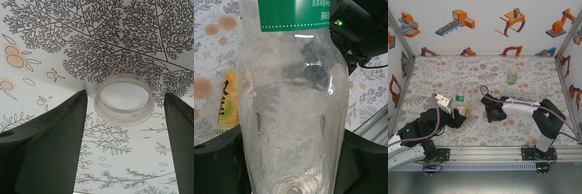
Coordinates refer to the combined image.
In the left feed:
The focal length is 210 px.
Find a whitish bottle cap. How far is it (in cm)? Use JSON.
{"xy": [124, 98], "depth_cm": 15.6}
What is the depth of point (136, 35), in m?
0.13
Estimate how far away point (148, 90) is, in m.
0.15
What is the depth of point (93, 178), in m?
0.22
